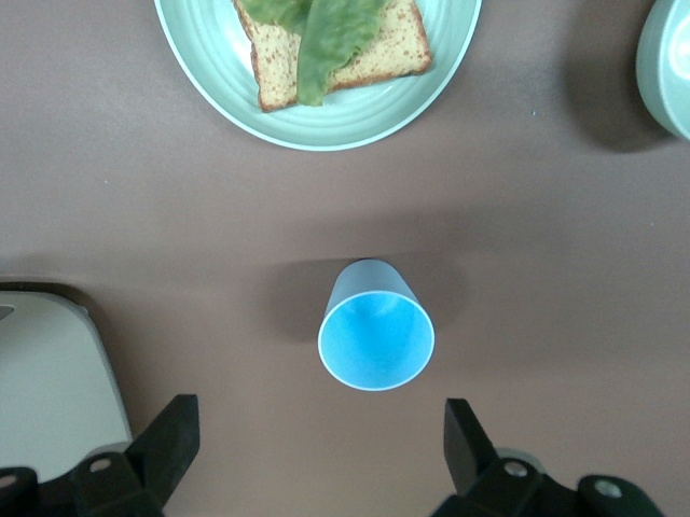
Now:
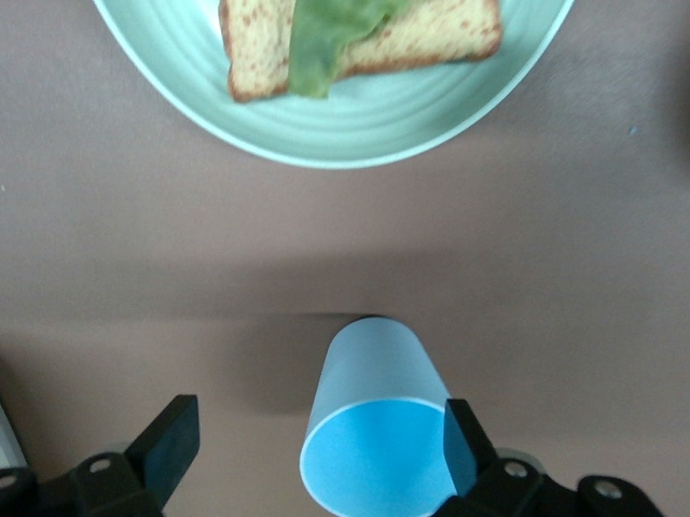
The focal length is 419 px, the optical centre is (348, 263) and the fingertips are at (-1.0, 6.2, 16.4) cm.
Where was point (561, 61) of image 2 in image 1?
[477, 71]
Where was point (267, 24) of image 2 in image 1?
[281, 61]
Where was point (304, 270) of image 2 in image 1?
[314, 228]
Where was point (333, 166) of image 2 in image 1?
[329, 149]
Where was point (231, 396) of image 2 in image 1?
[266, 329]
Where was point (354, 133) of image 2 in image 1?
[341, 126]
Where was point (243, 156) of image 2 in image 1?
[268, 148]
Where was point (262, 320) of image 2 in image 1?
[286, 267]
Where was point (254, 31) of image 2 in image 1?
[274, 66]
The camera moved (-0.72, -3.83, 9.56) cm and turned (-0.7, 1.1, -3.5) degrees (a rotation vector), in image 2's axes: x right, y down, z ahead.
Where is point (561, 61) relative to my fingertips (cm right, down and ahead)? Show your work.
In image 1: (477, 71)
Lens distortion: small
Without the rotation = (477, 71) rotated by (0.7, -1.1, 3.5) degrees = (481, 74)
Disparity in x = 481 - 561 = -80 px
Pixels from centre = 481 - 348 = 133 px
Depth = (focal length × move right - pixels from centre × move ahead) / disparity = (419 × (-0.72) - 133 × 9.56) / (-80) = (-301.68 - 1271.48) / (-80) = -1573.16 / (-80) = 19.7 cm
Right of the camera = (x - centre x) × depth / focal length = (561 - 348) × 19.7 / 419 = 10.0 cm
Down from the camera = (y - centre y) × depth / focal length = (61 - 263) × 19.7 / 419 = -9.5 cm
From the fingertips = (right, down, depth) - fingertips = (10.0, -9.5, 19.7) - (-1.0, 6.2, 16.4) = (11.0, -15.7, 3.3) cm
Between the fingers? no
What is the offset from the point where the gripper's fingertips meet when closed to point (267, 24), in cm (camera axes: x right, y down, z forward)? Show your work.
In image 1: (281, 61)
Lens distortion: small
Without the rotation = (281, 61) rotated by (0.7, -1.1, 3.5) degrees = (285, 50)
Disparity in y = 50 - 24 = 26 px
Pixels from centre = 50 - 263 = -213 px
Depth = (focal length × move down - pixels from centre × move ahead) / disparity = (419 × (-3.83) - (-213) × 9.56) / 26 = (-1604.77 - (-2036.28)) / 26 = 431.51 / 26 = 16.6 cm
Right of the camera = (x - centre x) × depth / focal length = (267 - 348) × 16.6 / 419 = -3.2 cm
Down from the camera = (y - centre y) × depth / focal length = (24 - 263) × 16.6 / 419 = -9.5 cm
From the fingertips = (right, down, depth) - fingertips = (-3.2, -9.5, 16.6) - (-1.0, 6.2, 16.4) = (-2.2, -15.7, 0.2) cm
Between the fingers? no
